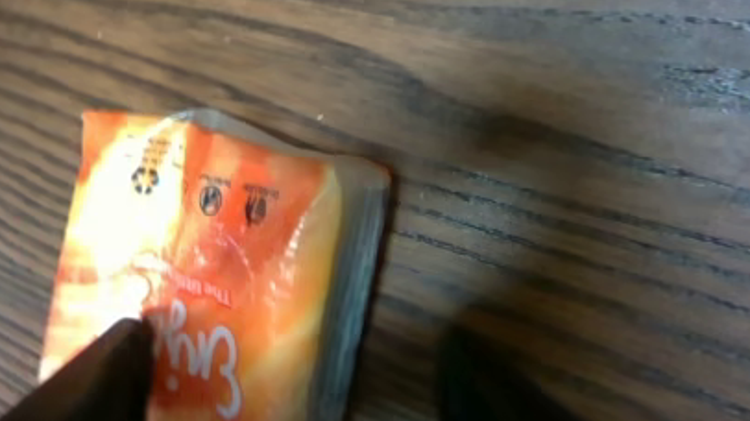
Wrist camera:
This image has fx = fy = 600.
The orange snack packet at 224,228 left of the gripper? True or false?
true
